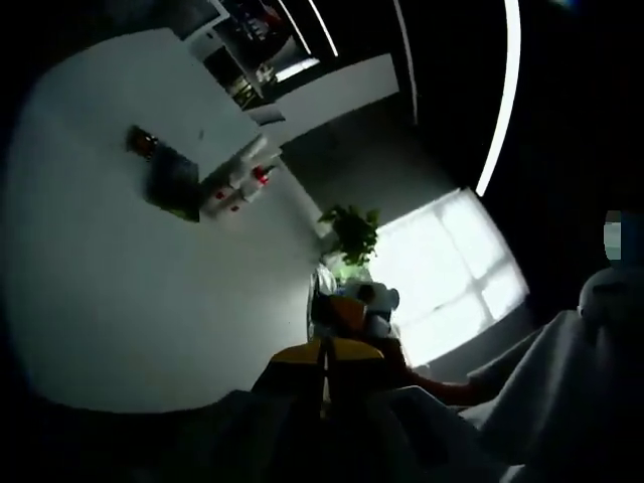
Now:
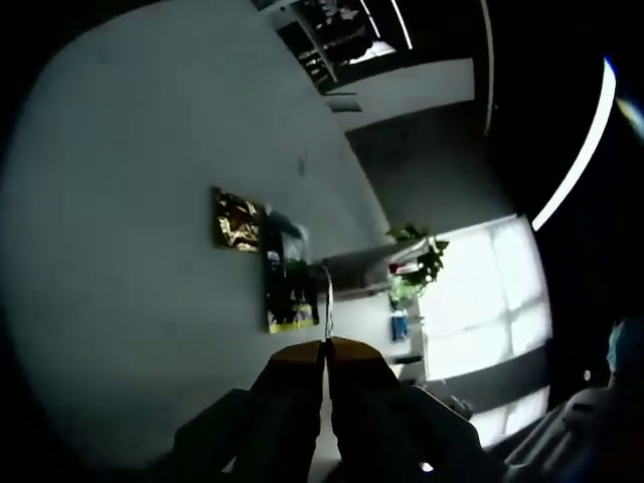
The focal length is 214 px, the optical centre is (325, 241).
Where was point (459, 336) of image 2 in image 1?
[430, 317]
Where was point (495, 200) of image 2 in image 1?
[434, 181]
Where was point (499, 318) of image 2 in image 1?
[467, 289]
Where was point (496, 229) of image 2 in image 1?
[442, 208]
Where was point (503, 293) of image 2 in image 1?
[465, 265]
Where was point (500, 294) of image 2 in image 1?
[462, 266]
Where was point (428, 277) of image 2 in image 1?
[365, 249]
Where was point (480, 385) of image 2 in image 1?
[468, 359]
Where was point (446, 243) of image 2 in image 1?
[376, 213]
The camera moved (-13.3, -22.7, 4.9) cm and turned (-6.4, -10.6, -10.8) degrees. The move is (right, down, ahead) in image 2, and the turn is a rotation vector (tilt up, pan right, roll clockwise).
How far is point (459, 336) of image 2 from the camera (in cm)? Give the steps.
Match in image 1: (430, 317)
Lens distortion: too large to triangulate
Estimated depth ≈ 199.5 cm
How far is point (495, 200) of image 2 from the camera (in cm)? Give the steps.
Match in image 1: (434, 181)
Lens distortion: too large to triangulate
Estimated depth ≈ 222.7 cm
